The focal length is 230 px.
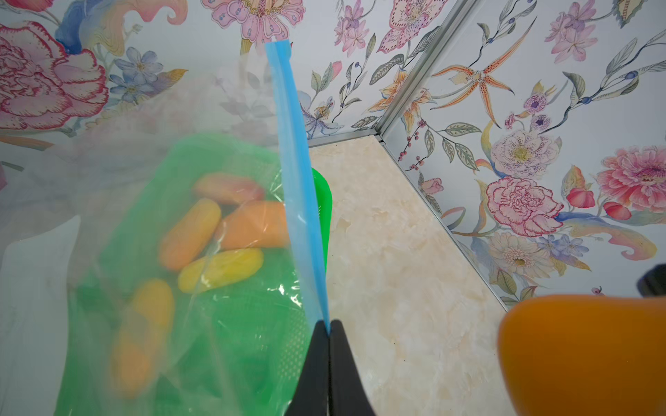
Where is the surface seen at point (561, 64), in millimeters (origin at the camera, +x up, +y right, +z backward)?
(258, 463, -464)

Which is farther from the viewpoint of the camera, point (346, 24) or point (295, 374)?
point (346, 24)

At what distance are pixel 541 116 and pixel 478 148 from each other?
0.441ft

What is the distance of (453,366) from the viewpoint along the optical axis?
0.458 metres

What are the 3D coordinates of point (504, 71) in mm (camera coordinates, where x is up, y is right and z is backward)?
(283, 402, -536)

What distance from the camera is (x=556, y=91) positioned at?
47.9cm

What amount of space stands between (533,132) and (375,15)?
0.423 m

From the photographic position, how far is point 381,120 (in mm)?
798

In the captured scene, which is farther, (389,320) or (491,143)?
(491,143)

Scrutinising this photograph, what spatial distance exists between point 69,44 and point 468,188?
0.805 m

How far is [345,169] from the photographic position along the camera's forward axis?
24.59 inches

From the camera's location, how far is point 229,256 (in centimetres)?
30.3

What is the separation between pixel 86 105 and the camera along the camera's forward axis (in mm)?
314

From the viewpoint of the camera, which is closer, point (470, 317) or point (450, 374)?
point (450, 374)

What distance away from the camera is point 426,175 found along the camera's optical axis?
2.474 feet

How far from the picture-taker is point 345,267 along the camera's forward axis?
476mm

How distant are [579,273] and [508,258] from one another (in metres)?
0.132
